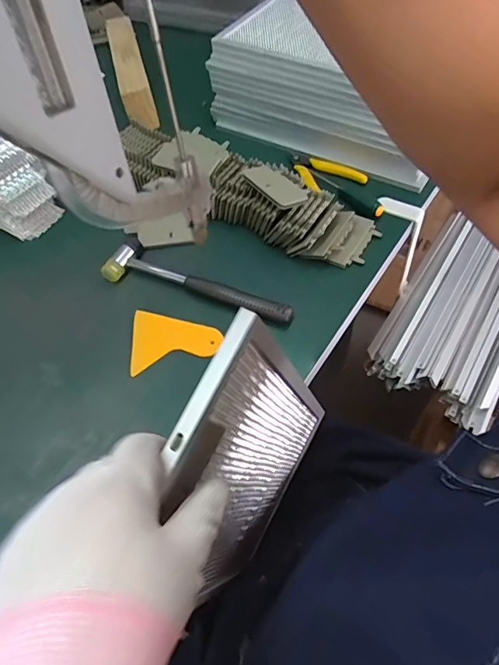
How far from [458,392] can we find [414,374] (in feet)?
0.19

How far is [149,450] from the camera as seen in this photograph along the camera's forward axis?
0.23 metres

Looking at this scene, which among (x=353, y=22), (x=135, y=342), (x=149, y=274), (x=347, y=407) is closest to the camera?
(x=353, y=22)

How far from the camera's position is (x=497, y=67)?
0.20m

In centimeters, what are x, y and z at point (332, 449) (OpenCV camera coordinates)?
(10.0, 14.1, 55.3)

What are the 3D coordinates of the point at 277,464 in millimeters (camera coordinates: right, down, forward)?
(31, 147, 513)

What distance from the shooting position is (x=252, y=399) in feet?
1.72

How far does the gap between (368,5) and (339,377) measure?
107.7cm

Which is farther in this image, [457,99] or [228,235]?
[228,235]

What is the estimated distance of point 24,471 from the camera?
0.44 m

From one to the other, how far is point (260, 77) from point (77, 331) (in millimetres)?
439

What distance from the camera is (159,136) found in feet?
2.14

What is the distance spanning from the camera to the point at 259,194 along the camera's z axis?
0.56 meters

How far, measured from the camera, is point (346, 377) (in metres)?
1.23

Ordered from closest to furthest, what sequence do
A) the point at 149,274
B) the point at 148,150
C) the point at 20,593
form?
the point at 20,593, the point at 149,274, the point at 148,150

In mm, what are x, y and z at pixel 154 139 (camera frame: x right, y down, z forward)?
(-135, -274, 652)

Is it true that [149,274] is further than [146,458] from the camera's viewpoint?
Yes

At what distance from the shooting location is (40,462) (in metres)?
0.45

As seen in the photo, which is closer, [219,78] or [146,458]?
[146,458]

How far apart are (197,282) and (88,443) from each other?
0.701ft

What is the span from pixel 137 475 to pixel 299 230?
40.1 centimetres

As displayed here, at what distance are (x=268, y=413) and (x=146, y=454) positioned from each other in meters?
0.31

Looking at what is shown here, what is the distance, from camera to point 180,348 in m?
0.50
